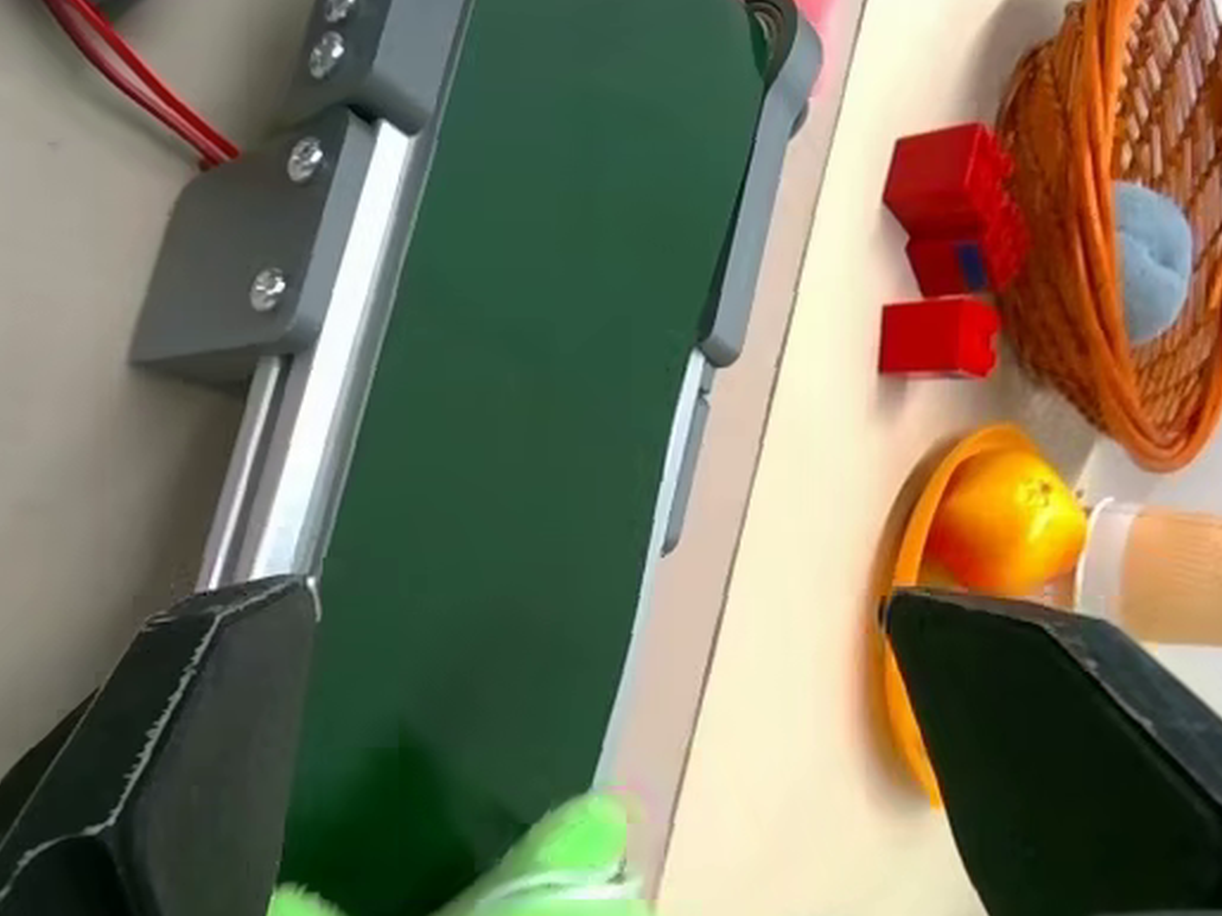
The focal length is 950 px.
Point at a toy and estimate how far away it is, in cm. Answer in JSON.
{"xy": [933, 338], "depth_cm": 37.5}
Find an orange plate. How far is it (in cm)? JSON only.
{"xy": [995, 437], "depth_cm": 43.3}
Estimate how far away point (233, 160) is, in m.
0.169
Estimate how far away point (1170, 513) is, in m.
0.447
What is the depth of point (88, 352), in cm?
17.5
